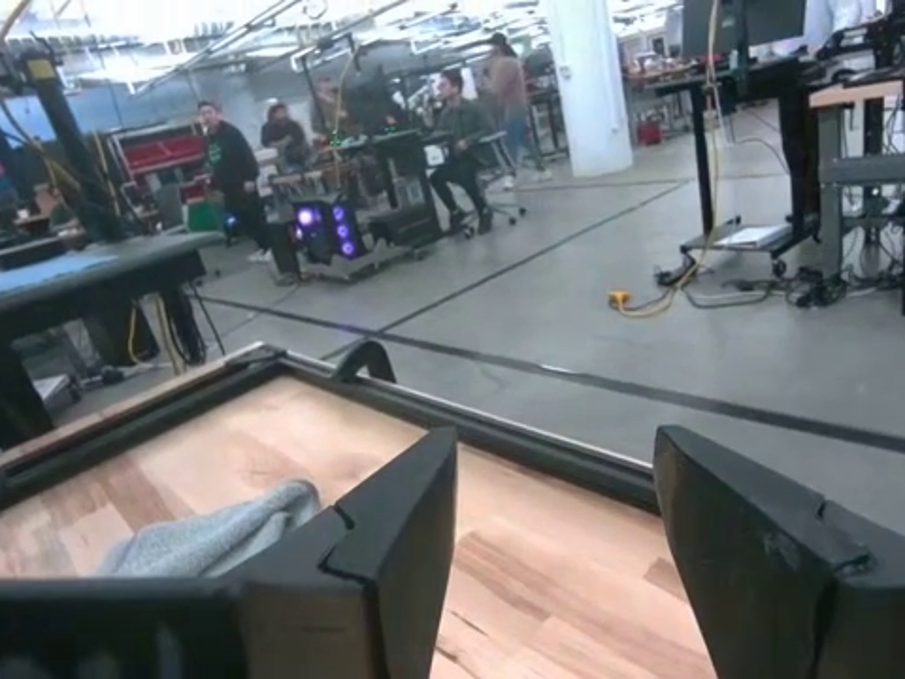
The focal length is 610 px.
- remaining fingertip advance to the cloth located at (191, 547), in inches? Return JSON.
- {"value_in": 9.5}
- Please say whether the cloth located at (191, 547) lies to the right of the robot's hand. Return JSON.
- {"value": false}
